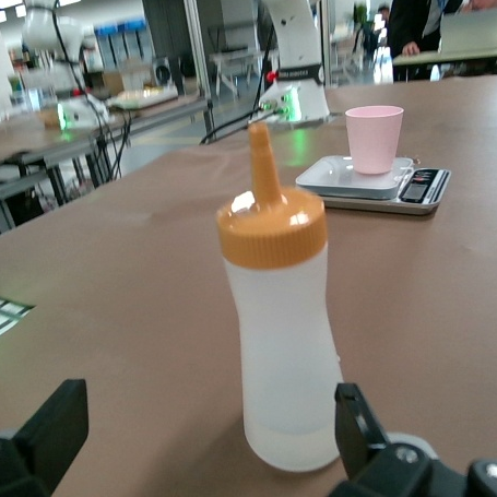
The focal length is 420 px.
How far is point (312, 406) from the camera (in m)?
0.228
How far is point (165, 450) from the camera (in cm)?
27.6
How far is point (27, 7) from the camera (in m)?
1.486
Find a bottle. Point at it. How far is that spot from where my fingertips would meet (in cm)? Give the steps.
Where the fingertips would meet: at (215, 390), depth ≈ 16.4 cm
Bottle: at (277, 333), depth ≈ 19.7 cm
Ahead = object depth - fingertip depth = 19.7 - 16.4 = 3.3 cm
Right of the fingertips ≈ 2.7 cm
Down from the fingertips ≈ -1.5 cm
Distance = √(ahead² + right² + down²) = √(3.3² + 2.7² + (-1.5)²) = 4.5 cm
